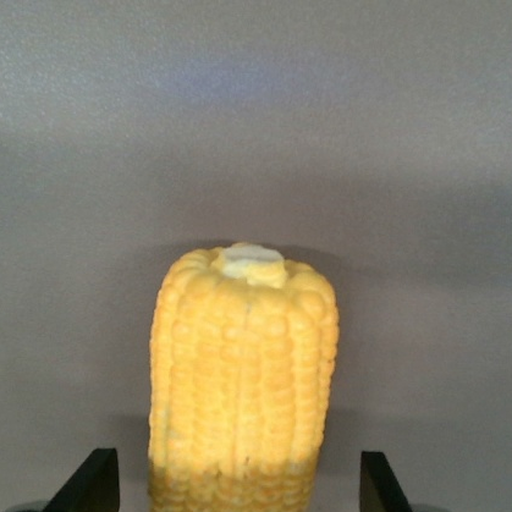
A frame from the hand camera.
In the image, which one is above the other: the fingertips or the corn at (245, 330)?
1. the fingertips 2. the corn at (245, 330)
2
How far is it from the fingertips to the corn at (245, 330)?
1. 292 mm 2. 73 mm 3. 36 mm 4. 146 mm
2
